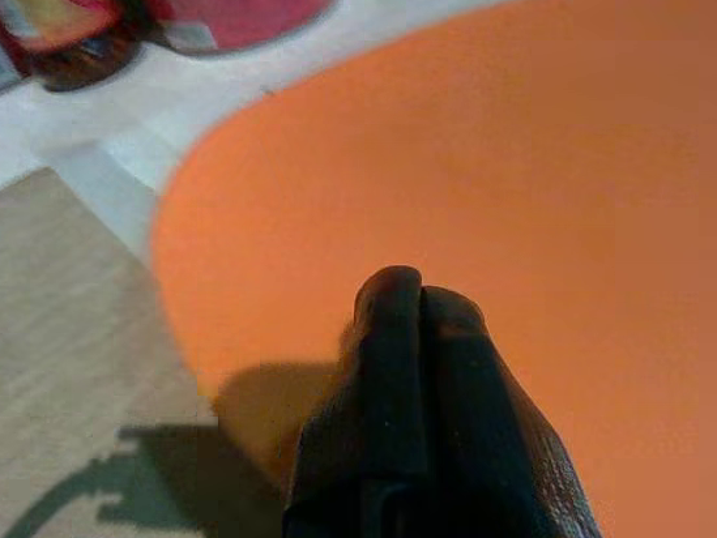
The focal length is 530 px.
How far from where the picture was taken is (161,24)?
0.970ft

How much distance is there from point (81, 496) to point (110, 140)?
0.640ft

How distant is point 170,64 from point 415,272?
0.275m

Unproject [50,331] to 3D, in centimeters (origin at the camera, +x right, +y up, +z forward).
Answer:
(-10.2, -2.1, 17.7)

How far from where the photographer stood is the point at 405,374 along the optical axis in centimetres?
6.7

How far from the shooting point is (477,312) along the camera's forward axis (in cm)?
8.5

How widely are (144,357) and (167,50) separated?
0.750 feet

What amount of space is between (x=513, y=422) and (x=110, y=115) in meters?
0.295

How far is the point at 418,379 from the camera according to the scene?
6.7 centimetres

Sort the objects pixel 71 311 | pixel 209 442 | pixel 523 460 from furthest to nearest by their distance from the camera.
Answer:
pixel 71 311 → pixel 209 442 → pixel 523 460

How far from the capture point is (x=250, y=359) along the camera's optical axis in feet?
0.456

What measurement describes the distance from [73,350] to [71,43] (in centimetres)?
19.3

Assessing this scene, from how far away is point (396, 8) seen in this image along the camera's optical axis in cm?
31.9

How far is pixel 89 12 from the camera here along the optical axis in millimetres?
275

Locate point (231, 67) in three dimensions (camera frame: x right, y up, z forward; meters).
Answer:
(-0.070, 0.113, 0.297)

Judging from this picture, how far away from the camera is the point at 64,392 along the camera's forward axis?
0.157 metres

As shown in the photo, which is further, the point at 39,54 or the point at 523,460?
the point at 39,54

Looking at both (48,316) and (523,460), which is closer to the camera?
(523,460)

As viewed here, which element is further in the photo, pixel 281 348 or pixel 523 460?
pixel 281 348

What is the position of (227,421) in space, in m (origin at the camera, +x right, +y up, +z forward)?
(-0.033, -0.039, 0.136)

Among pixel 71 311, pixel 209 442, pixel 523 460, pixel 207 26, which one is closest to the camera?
pixel 523 460

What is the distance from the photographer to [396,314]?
0.261 ft
